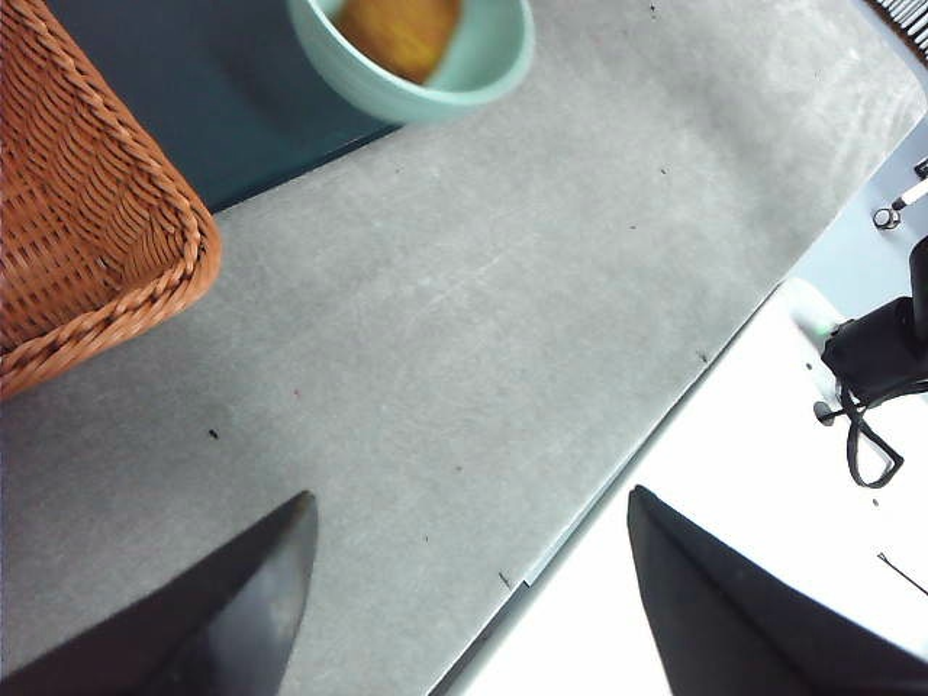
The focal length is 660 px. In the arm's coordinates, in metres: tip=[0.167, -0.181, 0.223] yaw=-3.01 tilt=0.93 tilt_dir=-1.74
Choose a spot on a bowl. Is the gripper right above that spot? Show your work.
Bowl: pixel (437, 102)
Going straight down, the gripper lands at: (309, 635)
Gap right in the picture ≈ 0.022 m
Gap up in the picture ≈ 0.245 m
Picture right, in the arm's axes = (cos(yaw), sin(yaw)) = (cos(-3.01), sin(-3.01)) = (-0.991, -0.131)
Picture up, in the arm's axes = (-sin(yaw), cos(yaw)) = (0.131, -0.991)
Move = gap right * picture right + gap up * picture up = 0.022 * (-0.991, -0.131) + 0.245 * (0.131, -0.991) = (0.010, -0.246) m
New position = tip + move = (0.167, -0.181) + (0.010, -0.246) = (0.177, -0.427) m
Distance to move = sqrt(0.010^2 + (-0.246)^2) = 0.246 m
Lined up (within 0.02 m)? 0.246 >= 0.02, so no
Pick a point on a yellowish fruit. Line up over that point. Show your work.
Yellowish fruit: pixel (399, 29)
Going straight down, the gripper lands at: (309, 635)
Gap right in the picture ≈ 0.003 m
Gap up in the picture ≈ 0.312 m
Picture right, in the arm's axes = (cos(yaw), sin(yaw)) = (cos(-3.01), sin(-3.01)) = (-0.991, -0.131)
Picture up, in the arm's axes = (-sin(yaw), cos(yaw)) = (0.131, -0.991)
Move = gap right * picture right + gap up * picture up = 0.003 * (-0.991, -0.131) + 0.312 * (0.131, -0.991) = (0.038, -0.310) m
New position = tip + move = (0.167, -0.181) + (0.038, -0.310) = (0.205, -0.491) m
Distance to move = sqrt(0.038^2 + (-0.310)^2) = 0.312 m
Lined up before the move (within 0.02 m)? 0.312 >= 0.02, so no
